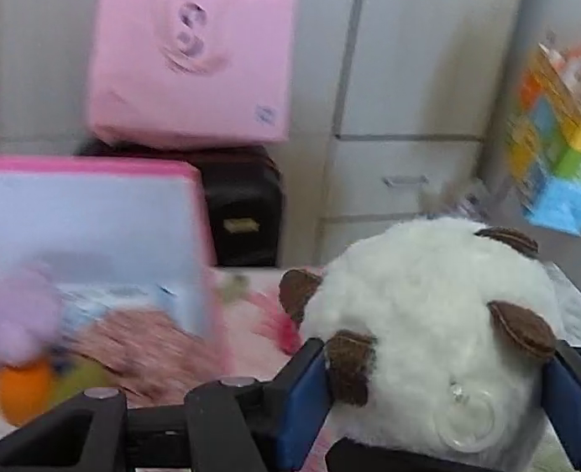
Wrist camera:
[request] Which is the far one, the spot at pixel <135, 167> or the spot at pixel <473, 280>?
[reply] spot at pixel <135, 167>
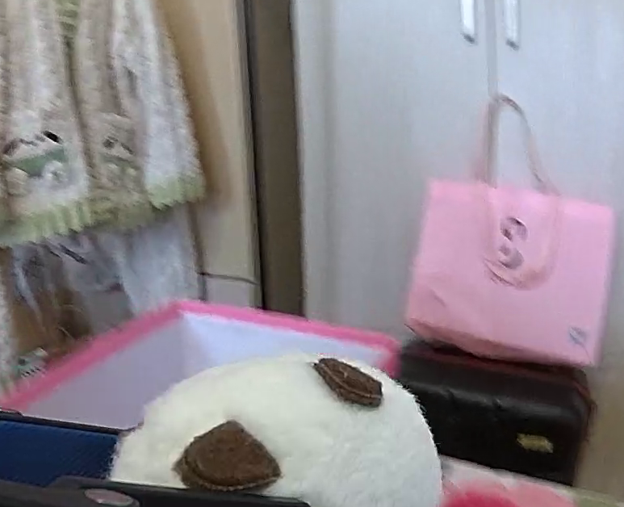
[request] Which is the far one, the spot at pixel <510, 358> or the spot at pixel <416, 504>?
[reply] spot at pixel <510, 358>
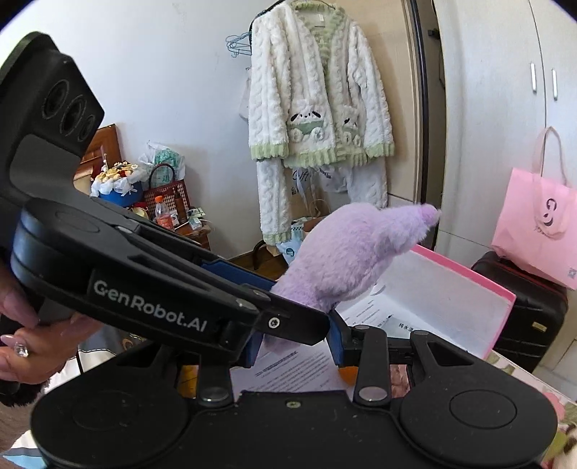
[request] Which is the far one, the spot at pixel <303, 349> or the spot at pixel <276, 150>?
[reply] spot at pixel <276, 150>
